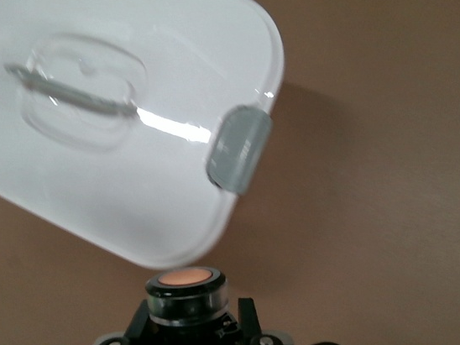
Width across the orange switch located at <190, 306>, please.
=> 3.3 cm
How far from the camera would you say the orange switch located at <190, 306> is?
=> 12.7 cm
